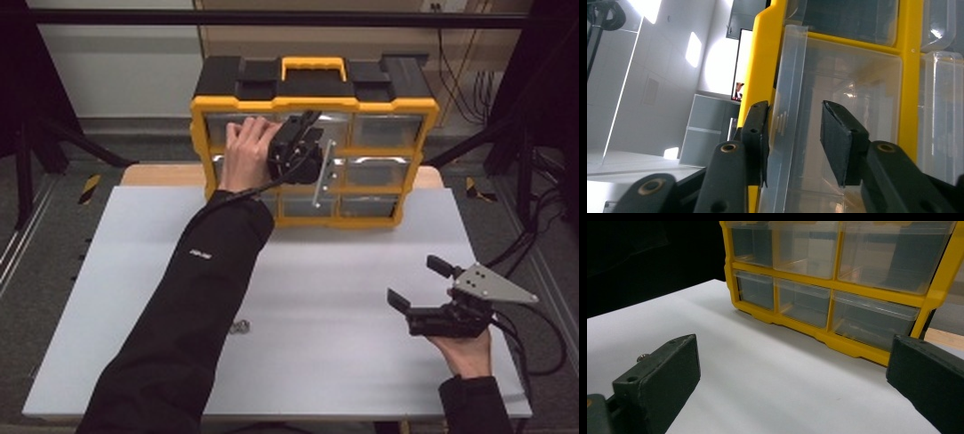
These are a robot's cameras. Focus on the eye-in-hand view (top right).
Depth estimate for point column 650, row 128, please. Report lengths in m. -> Looks like 2.727 m.
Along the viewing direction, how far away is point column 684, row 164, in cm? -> 182.9 cm.
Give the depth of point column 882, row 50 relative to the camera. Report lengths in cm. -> Point column 882, row 50 sits about 12.9 cm away.
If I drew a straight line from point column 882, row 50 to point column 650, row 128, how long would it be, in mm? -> Roughly 3212 mm.
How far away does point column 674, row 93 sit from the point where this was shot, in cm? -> I'd estimate 312.3 cm.
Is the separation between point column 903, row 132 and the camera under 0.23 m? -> yes
